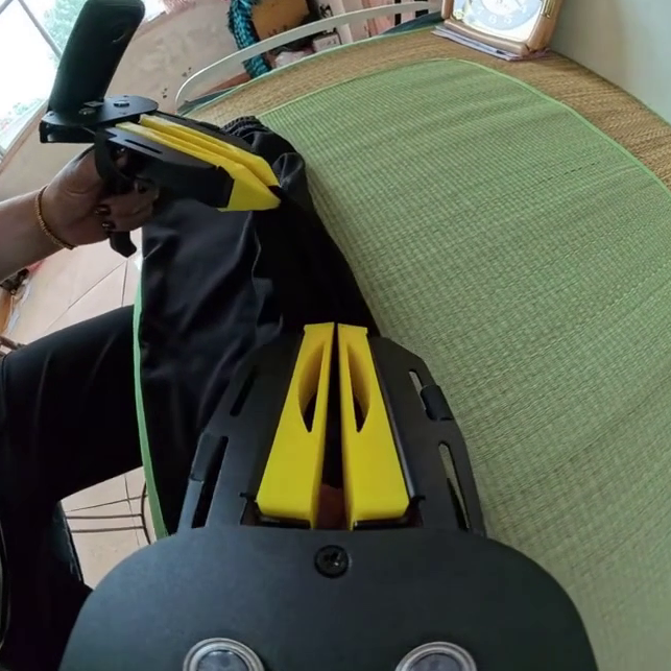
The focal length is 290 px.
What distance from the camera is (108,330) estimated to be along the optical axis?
0.302 m

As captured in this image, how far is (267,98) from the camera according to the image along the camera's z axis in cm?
51.1

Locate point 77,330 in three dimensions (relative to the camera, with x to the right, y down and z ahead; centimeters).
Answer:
(-33.5, -0.8, 29.3)

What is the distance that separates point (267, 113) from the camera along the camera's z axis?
0.470 meters

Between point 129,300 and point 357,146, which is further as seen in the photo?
point 129,300

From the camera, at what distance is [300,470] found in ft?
0.218

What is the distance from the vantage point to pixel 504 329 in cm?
21.6

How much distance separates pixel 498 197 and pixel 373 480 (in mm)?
319

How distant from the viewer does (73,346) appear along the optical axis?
27.5 centimetres

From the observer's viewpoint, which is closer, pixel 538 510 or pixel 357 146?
pixel 538 510

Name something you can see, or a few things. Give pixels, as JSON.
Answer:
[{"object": "window", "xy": [27, 46]}]

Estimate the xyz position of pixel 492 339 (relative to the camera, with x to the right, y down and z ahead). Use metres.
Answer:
(0.125, 0.003, 0.215)

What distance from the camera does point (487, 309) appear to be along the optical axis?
0.743ft

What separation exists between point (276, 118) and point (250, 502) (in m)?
0.592

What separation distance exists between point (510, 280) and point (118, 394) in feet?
1.406

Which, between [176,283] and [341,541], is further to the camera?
[176,283]

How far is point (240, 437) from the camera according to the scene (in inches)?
2.88

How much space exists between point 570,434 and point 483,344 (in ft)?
0.323
